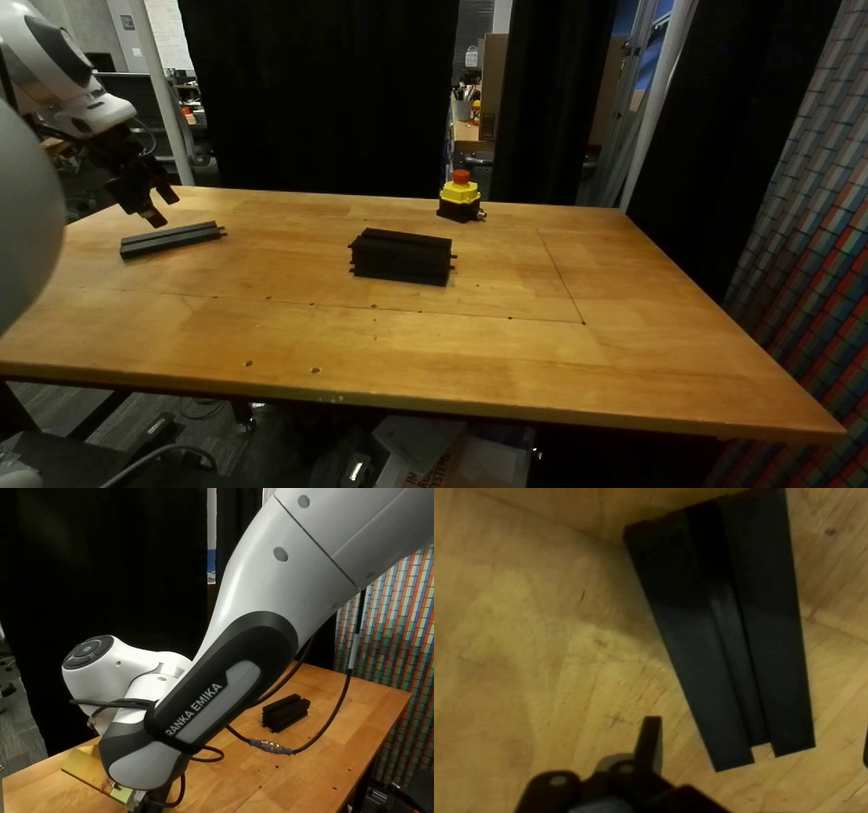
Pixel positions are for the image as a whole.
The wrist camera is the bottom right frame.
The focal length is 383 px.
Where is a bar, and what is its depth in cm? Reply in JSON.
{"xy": [692, 644], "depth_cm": 17.7}
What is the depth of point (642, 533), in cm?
14.7
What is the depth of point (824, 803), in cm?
29.4
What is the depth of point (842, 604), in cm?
19.1
